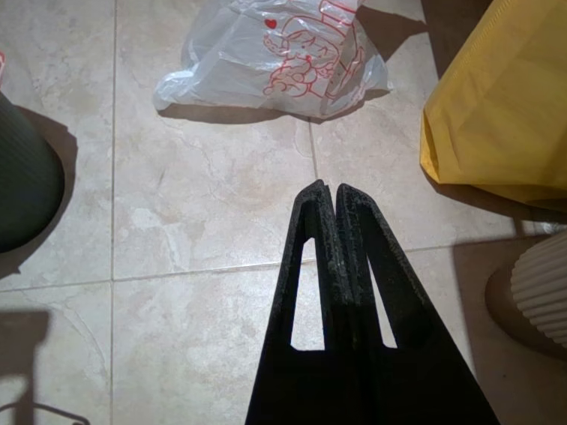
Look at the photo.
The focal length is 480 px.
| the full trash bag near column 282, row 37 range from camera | 23.5 in |
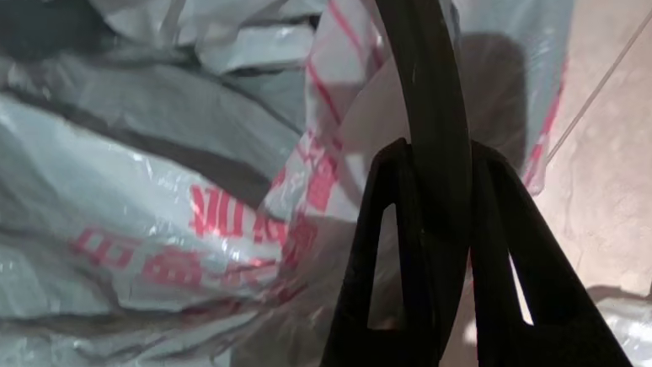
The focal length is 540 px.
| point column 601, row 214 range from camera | 15.0 in |
